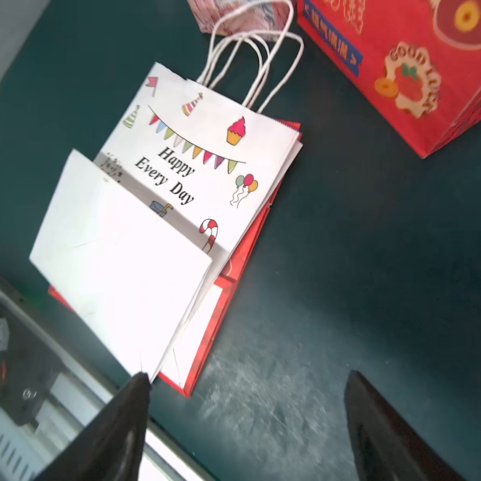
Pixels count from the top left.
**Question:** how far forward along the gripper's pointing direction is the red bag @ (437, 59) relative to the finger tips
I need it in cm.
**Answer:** 17 centimeters.

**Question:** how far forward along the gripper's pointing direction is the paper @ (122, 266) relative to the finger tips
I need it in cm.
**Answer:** 16 centimeters.

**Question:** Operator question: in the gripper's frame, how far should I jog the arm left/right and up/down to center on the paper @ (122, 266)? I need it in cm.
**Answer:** 12 centimeters to the left, then 6 centimeters down.

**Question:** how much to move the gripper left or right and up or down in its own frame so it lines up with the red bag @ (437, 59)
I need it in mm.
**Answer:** 138 millimeters to the right, then 106 millimeters up.

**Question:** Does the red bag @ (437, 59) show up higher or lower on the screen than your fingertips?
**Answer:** Higher.

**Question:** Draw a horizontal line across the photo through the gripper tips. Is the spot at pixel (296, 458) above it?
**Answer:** No.

